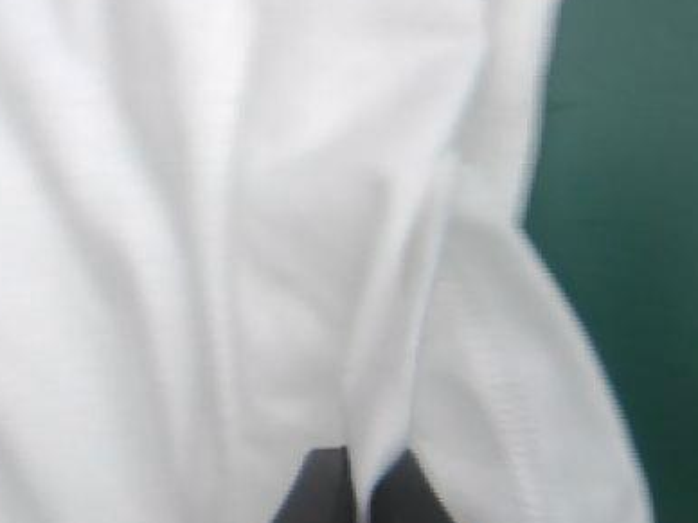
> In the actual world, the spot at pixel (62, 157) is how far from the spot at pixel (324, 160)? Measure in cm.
That's roughly 6.0 cm.
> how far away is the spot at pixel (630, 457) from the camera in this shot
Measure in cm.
It's roughly 16.2 cm from the lens.
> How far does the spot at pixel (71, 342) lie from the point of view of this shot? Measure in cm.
18.9 cm from the camera.
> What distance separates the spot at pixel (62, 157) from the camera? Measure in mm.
Its depth is about 187 mm.
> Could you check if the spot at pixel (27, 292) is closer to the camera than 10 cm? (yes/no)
no
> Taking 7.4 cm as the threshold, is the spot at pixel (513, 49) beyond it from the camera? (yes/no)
yes
